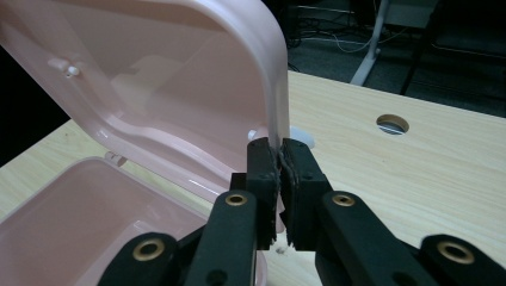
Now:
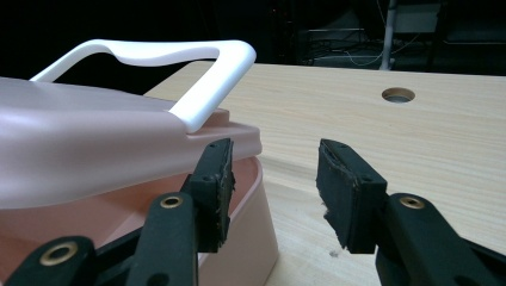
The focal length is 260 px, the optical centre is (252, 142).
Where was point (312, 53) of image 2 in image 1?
[299, 32]
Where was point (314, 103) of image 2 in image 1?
[307, 122]
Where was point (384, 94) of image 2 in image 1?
[379, 120]
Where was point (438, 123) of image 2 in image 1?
[429, 164]
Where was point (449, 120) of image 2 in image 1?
[439, 163]
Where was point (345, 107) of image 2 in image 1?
[339, 133]
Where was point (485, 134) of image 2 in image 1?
[471, 183]
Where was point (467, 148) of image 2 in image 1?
[454, 198]
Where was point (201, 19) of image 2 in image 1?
out of view
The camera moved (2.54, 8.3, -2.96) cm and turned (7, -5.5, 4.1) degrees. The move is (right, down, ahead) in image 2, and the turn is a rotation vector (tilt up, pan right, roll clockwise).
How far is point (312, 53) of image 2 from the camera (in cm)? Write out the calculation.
Match in image 1: (299, 32)
Lens distortion: small
Without the rotation = (299, 32) rotated by (-7, 5.5, -4.1) degrees = (316, 62)
Shift in y = 62 - 53 = 9 px, too small to triangulate
Estimated depth ≈ 209.7 cm
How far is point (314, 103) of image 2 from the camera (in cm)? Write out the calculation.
Match in image 1: (307, 122)
Lens distortion: small
Without the rotation = (307, 122) rotated by (-7, 5.5, -4.1) degrees = (333, 149)
Shift in y = 149 - 103 = 46 px
Pixels from centre = 149 - 142 = 7 px
Depth = (focal length × move down - pixels from centre × move ahead) / shift = (260 × 8.3 - 7 × (-2.96)) / 46 = (2158 - (-20.72)) / 46 = 2178.72 / 46 = 47.4 cm
